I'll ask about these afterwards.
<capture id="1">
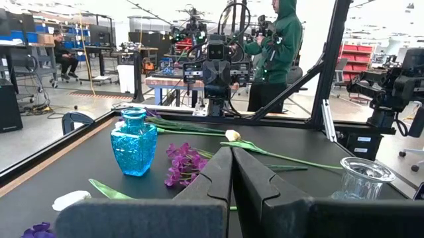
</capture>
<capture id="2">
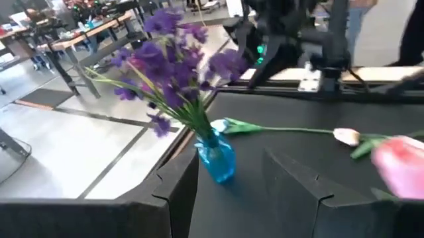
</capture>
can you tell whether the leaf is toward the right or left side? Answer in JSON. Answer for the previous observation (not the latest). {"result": "left"}
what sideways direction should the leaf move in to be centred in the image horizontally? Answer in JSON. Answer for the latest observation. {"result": "left"}
